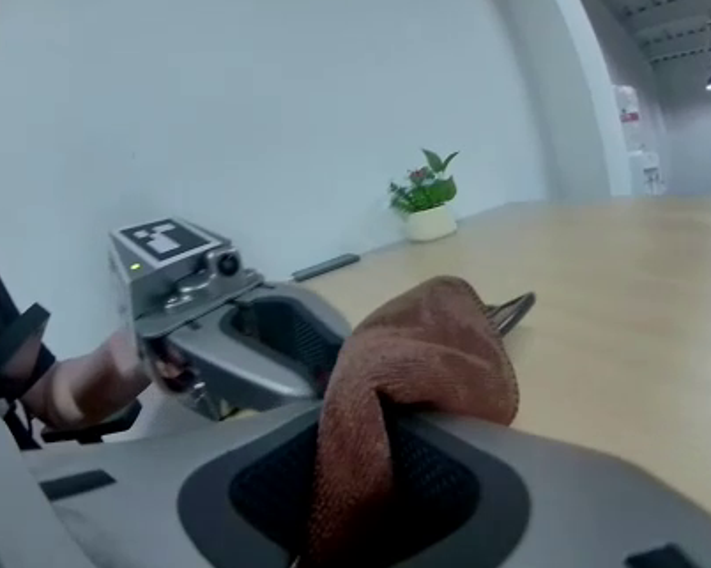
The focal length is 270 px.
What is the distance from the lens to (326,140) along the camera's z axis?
0.635 meters

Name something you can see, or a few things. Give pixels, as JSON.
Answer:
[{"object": "brown cloth", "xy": [423, 342]}]

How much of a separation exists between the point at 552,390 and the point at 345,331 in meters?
0.137

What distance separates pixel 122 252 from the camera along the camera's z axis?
0.463 feet

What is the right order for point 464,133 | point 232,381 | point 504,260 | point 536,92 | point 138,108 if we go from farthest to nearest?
point 536,92 → point 464,133 → point 138,108 → point 504,260 → point 232,381

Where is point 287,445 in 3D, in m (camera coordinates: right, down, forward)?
(-0.020, 0.047, 0.071)

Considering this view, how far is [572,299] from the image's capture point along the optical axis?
21.8cm

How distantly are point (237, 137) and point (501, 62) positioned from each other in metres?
1.155

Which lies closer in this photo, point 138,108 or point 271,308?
point 271,308

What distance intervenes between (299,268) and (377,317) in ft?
1.849

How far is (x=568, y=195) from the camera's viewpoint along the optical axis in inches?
42.08

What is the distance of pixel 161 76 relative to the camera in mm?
442

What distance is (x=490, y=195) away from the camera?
0.904m

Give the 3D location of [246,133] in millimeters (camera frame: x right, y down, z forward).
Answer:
(-264, -356, 554)

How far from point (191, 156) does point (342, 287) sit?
1.516ft

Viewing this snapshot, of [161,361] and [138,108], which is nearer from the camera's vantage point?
[161,361]

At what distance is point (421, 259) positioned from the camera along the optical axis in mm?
503

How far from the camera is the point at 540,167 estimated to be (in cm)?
102.8
